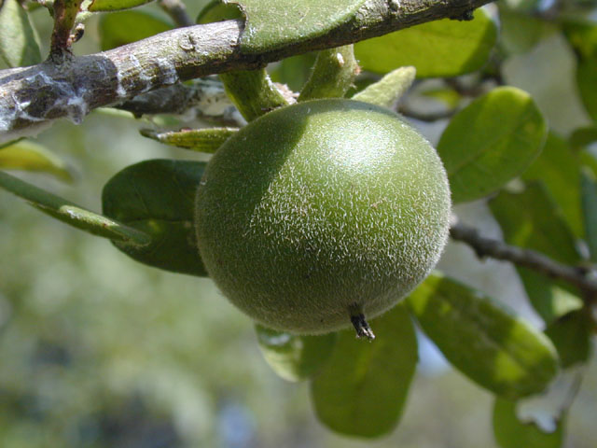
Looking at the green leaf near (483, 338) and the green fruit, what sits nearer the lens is the green fruit.
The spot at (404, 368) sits 0.100 meters from the camera.
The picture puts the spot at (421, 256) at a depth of 0.071 meters.
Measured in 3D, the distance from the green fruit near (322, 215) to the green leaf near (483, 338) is 0.036 meters.
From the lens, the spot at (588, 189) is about 0.112 meters away.
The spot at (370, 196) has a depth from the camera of 0.068 meters.
